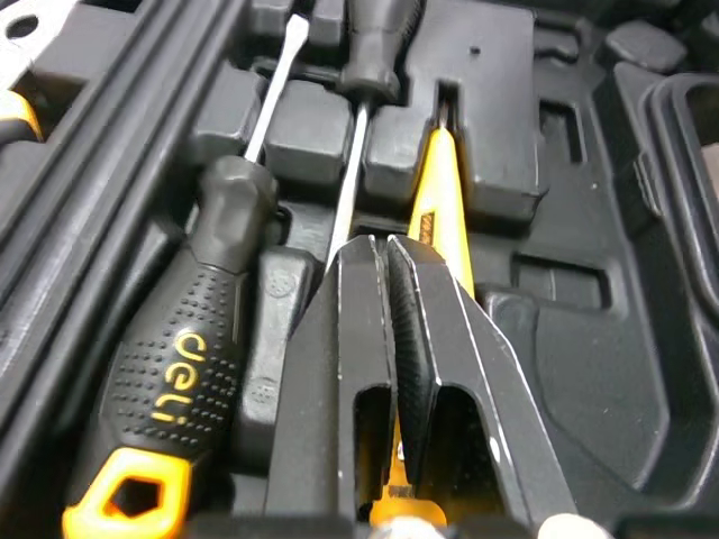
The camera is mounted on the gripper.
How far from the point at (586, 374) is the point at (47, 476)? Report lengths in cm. 11.5
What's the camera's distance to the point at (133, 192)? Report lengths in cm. 10.5
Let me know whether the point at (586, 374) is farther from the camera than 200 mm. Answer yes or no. no
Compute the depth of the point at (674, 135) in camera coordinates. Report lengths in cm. 12.8
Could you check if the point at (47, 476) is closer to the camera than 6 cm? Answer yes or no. no
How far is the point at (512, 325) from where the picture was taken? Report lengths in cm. 10.6
